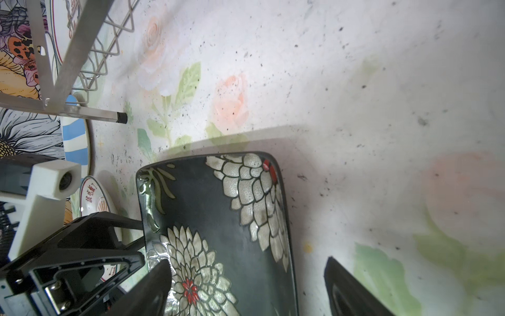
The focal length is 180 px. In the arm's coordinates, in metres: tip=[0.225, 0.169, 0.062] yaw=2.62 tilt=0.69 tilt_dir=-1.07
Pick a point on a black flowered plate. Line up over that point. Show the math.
Black flowered plate: pixel (213, 201)
Going straight down, the gripper lands at: (280, 235)
Offset right in the picture ≈ -0.068 m
Offset up in the picture ≈ 0.010 m
Picture right, in the arm's axes = (cos(yaw), sin(yaw)) = (cos(2.62), sin(2.62)) = (-0.867, 0.498)
Picture up, in the arm's axes = (-sin(yaw), cos(yaw)) = (-0.498, -0.867)
Move = offset right × picture right + offset up × picture up = -0.068 × (-0.867, 0.498) + 0.010 × (-0.498, -0.867) = (0.054, -0.043) m
Goal = tip + move = (0.225, 0.169) + (0.054, -0.043) = (0.279, 0.126) m
Distance to move = √(0.054² + (-0.043)²) = 0.069 m
Lined up before moving (within 0.02 m)? 0.069 ≥ 0.02, so no
